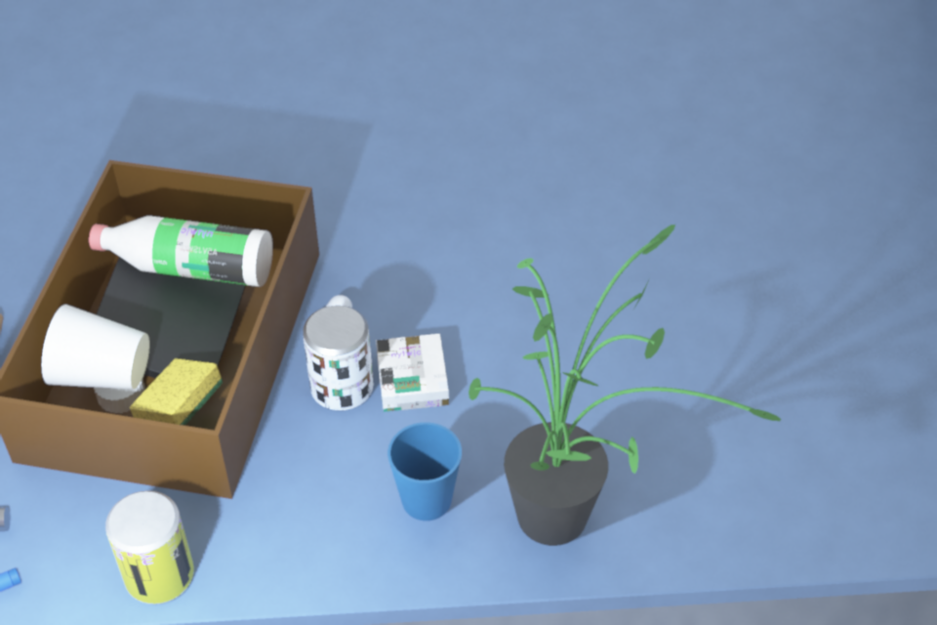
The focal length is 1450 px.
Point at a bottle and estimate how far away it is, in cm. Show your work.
Pixel: (189, 249)
Opposite edges: (89, 235), (270, 259)
Span in the image = sqrt((270 - 89)**2 + (259 - 235)**2) = 183 px
Physical span ~ 21.7 cm
Distance = focal length * physical span / span in the image = 1450 * 21.7 / 183 = 171.9 cm
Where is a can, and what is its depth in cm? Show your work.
Pixel: (339, 357)
Opposite edges: (333, 305), (342, 409)
Span in the image = sqrt((342 - 333)**2 + (409 - 305)**2) = 104 px
Physical span ~ 12.5 cm
Distance = focal length * physical span / span in the image = 1450 * 12.5 / 104 = 174.3 cm
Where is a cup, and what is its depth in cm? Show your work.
Pixel: (425, 462)
Opposite edges: (411, 516), (430, 423)
Span in the image = sqrt((430 - 411)**2 + (516 - 423)**2) = 95 px
Physical span ~ 10.4 cm
Distance = focal length * physical span / span in the image = 1450 * 10.4 / 95 = 158.7 cm
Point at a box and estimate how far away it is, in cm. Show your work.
Pixel: (412, 372)
Opposite edges: (380, 376), (444, 369)
Span in the image = sqrt((444 - 380)**2 + (376 - 369)**2) = 64 px
Physical span ~ 7.5 cm
Distance = focal length * physical span / span in the image = 1450 * 7.5 / 64 = 169.9 cm
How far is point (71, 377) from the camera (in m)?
1.597
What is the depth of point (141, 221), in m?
1.695
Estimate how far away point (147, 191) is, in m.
1.821
